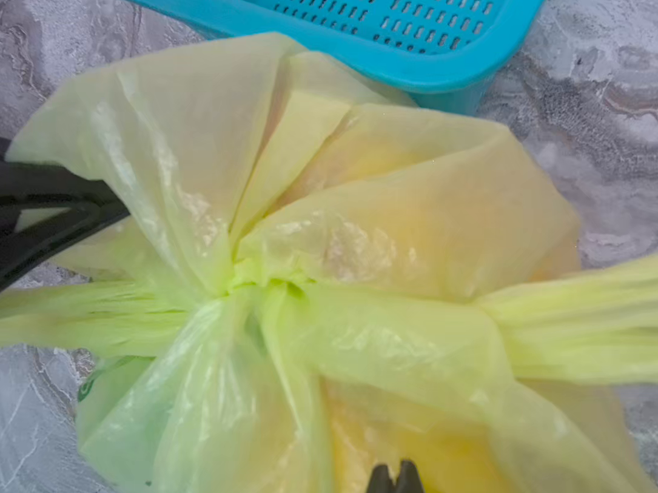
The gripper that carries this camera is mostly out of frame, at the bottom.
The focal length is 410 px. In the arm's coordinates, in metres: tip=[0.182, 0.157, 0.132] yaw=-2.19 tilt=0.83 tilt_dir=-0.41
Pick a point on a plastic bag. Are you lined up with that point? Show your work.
Plastic bag: pixel (308, 324)
Spot straight below the gripper: (441, 441)
Offset right in the image ≈ -0.018 m
Offset up in the image ≈ 0.035 m
Image right, in the arm's axes = (cos(yaw), sin(yaw)) = (cos(-2.19), sin(-2.19)) = (-0.580, -0.814)
Image up, in the arm's axes = (-sin(yaw), cos(yaw)) = (0.814, -0.580)
Move = offset right × image right + offset up × image up = -0.018 × (-0.580, -0.814) + 0.035 × (0.814, -0.580) = (0.039, -0.006) m
New position = tip + move = (0.182, 0.157) + (0.039, -0.006) = (0.221, 0.151) m
Length of the move = √(0.039² + (-0.006)²) = 0.039 m
Lined up (within 0.02 m)? 0.039 ≥ 0.02, so no
